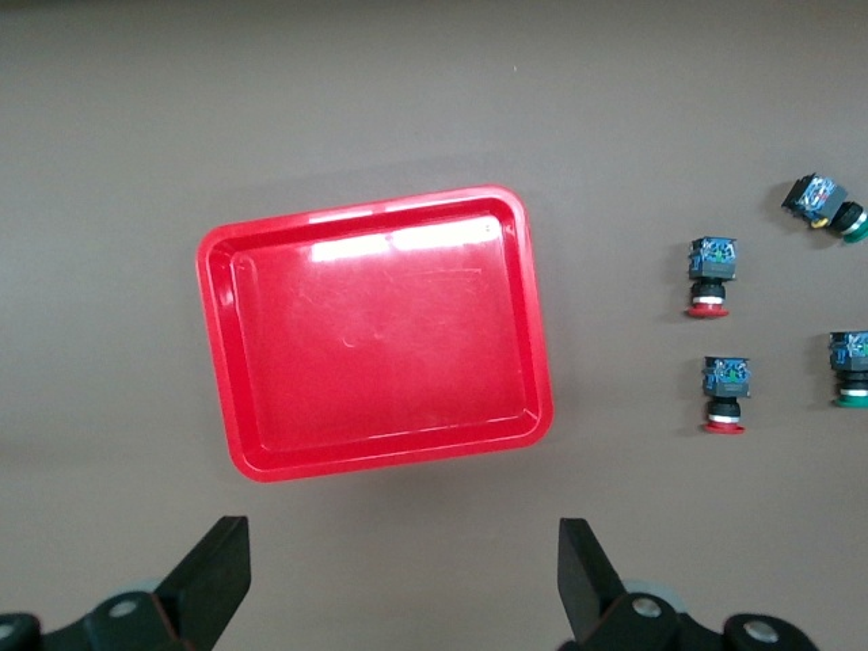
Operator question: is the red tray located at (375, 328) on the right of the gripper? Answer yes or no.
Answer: no
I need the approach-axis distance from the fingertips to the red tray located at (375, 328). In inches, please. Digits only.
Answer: 15.3
